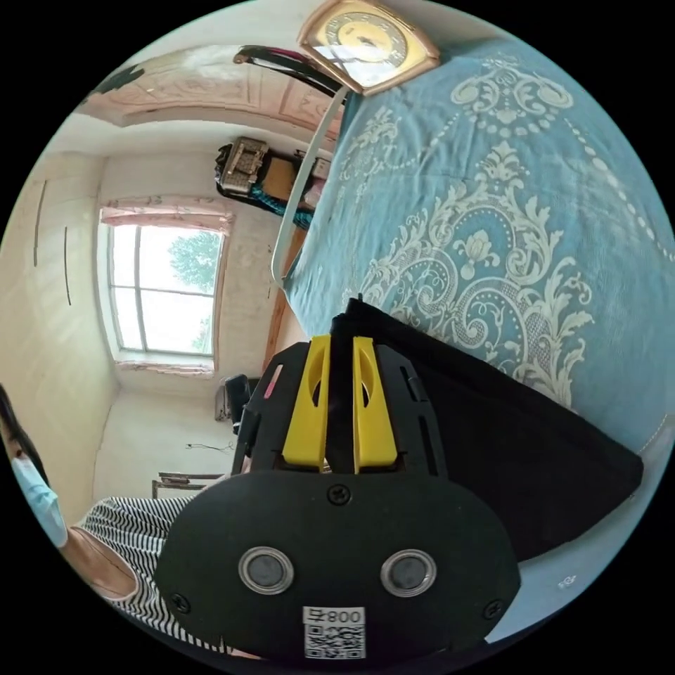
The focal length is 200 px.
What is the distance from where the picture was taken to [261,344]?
13.137 ft

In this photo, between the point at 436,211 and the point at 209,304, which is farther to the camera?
the point at 209,304

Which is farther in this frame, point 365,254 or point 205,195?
point 205,195

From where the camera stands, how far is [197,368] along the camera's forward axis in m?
3.655

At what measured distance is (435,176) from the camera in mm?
256

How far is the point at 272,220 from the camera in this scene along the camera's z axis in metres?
2.704

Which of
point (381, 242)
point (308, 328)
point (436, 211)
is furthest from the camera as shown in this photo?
point (308, 328)

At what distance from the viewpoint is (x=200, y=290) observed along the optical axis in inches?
120.08

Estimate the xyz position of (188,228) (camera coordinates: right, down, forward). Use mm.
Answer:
(-2337, -1767, 2166)

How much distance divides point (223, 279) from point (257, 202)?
1578 millimetres

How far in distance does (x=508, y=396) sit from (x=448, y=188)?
0.323 meters

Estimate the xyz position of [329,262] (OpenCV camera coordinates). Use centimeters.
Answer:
(-3.6, -25.2, 58.2)

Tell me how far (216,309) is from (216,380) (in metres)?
1.739

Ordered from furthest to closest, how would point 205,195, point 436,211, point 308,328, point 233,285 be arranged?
1. point 233,285
2. point 205,195
3. point 308,328
4. point 436,211

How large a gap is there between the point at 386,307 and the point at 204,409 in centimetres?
503.4

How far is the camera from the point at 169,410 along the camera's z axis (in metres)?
3.336

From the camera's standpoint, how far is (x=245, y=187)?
1.618 m

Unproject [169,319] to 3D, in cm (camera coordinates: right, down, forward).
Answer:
(-344.4, -49.4, 307.7)

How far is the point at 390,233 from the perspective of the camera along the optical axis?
1.189ft

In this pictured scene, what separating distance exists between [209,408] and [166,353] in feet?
5.269

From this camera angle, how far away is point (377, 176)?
39.4cm

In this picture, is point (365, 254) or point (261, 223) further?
point (261, 223)

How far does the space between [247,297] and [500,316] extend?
12.391ft
